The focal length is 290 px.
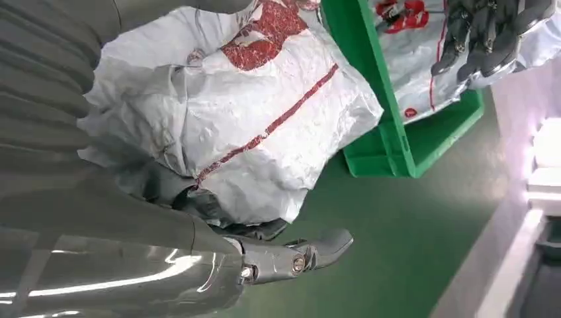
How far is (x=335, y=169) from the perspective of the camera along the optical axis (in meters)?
0.458

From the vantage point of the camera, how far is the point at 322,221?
1.459 feet

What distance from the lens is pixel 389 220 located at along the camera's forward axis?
1.817ft
